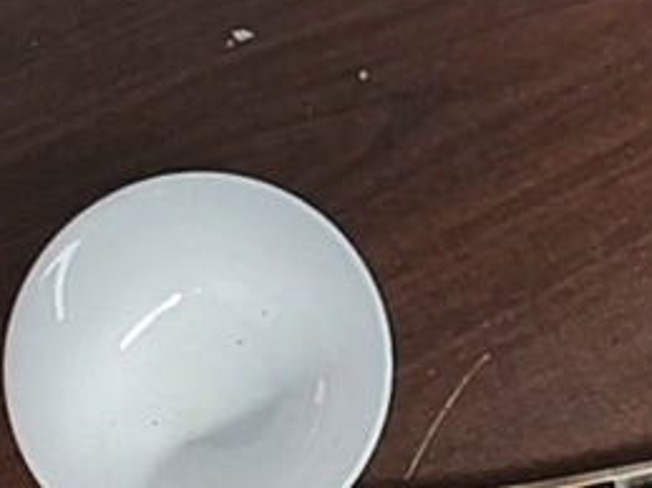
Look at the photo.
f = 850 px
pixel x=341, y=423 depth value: 10 inches
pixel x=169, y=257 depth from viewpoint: 11 inches
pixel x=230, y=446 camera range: 12 inches
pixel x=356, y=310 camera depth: 10 inches
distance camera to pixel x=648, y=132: 13 inches
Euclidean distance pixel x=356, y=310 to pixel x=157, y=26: 7 inches
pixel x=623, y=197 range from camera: 13 inches
